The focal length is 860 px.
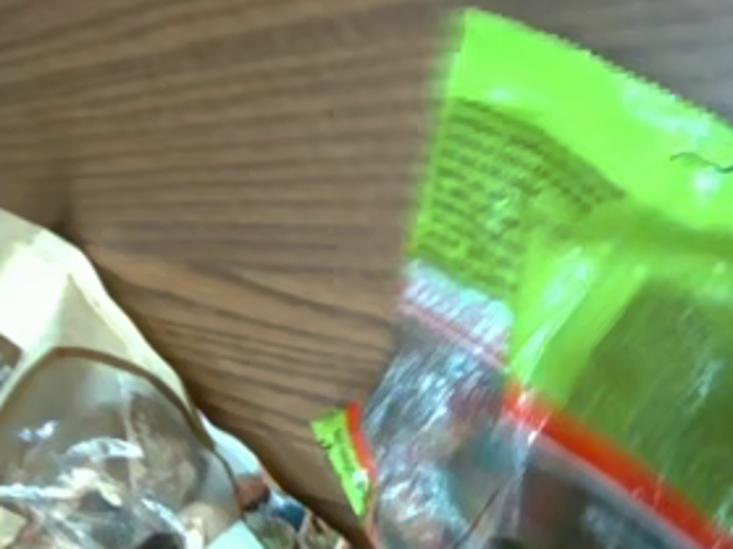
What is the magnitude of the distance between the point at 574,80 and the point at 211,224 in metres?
0.138

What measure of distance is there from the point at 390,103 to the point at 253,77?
0.177 feet

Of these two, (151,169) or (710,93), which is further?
(151,169)

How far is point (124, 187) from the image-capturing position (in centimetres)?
32.3

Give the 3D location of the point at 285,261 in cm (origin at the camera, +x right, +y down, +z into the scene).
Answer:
(-2.8, -0.5, 29.3)

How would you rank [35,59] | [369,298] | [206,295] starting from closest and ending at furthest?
[369,298] → [206,295] → [35,59]

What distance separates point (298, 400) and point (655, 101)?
15.0cm

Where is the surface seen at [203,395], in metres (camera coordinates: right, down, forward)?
(-0.060, 0.044, 0.312)

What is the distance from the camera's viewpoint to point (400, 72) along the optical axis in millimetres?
271

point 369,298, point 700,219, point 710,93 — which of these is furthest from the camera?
point 369,298

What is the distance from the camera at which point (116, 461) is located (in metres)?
0.292

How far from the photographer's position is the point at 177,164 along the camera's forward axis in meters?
0.312

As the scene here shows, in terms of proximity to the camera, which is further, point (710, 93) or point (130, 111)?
point (130, 111)

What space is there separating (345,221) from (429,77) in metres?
0.054

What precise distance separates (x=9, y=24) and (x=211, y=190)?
0.127 m

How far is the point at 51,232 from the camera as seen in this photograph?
34.3cm

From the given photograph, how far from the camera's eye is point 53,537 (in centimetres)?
29.5

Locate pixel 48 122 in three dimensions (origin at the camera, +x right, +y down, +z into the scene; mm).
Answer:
(-129, -62, 340)

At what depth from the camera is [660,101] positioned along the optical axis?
8.85 inches

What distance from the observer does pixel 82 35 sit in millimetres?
330

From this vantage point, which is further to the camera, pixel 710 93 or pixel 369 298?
pixel 369 298

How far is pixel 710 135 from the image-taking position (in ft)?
0.701

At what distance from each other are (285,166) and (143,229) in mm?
67
